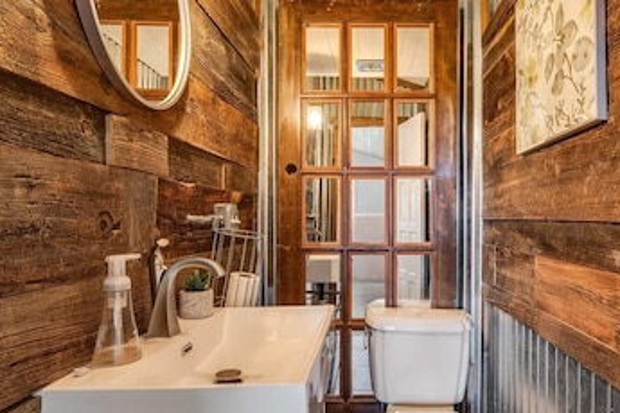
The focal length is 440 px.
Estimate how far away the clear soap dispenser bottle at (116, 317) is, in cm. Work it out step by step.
Edge pixels: (116, 254), (115, 366)
Actual span ≈ 23.8 cm
Span in pixels = √((116 − 115)² + (366 − 254)²) = 112 px
Depth = focal length × actual span ÷ span in pixels = 440 × 23.8 ÷ 112 = 93.5 cm
